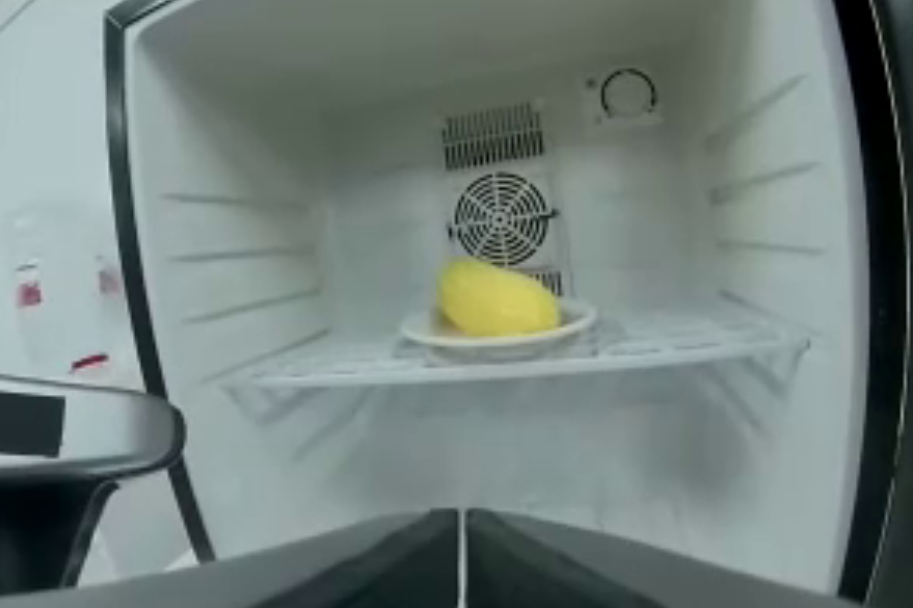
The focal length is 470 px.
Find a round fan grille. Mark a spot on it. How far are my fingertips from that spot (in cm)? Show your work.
Where the fingertips would meet: pixel (438, 498), depth: about 10.7 cm
Round fan grille: pixel (500, 216), depth: about 41.1 cm
Ahead = object depth - fingertip depth = 41.1 - 10.7 = 30.4 cm
Right of the fingertips: about 3.6 cm
Down from the fingertips: about -10.7 cm
Distance = sqrt(ahead^2 + right^2 + down^2) = sqrt(30.4^2 + 3.6^2 + (-10.7)^2) = 32.4 cm
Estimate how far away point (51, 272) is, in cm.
99.7
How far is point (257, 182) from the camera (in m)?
0.359
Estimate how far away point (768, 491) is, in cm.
26.0
